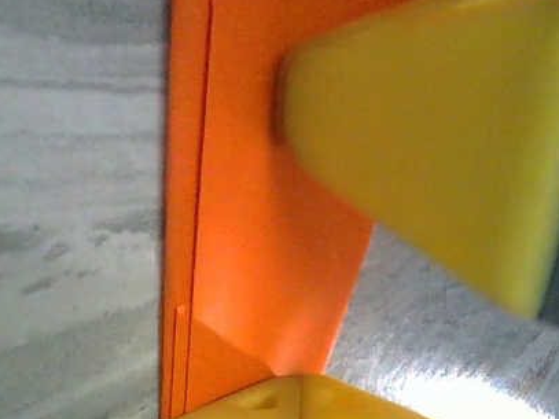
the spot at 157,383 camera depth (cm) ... 7
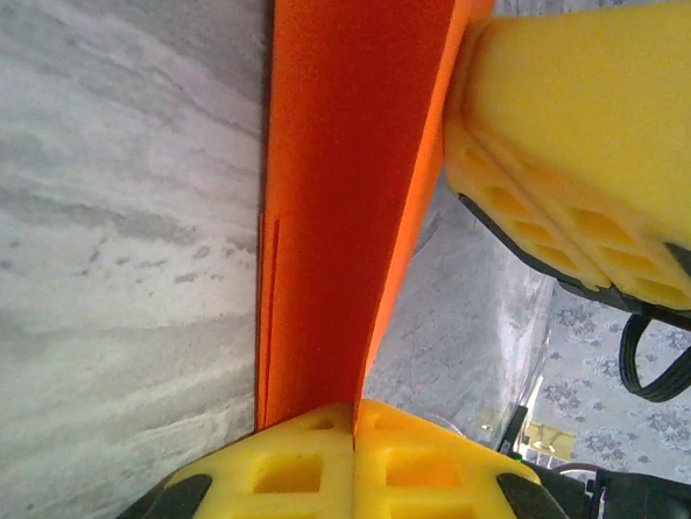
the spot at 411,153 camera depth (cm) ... 6
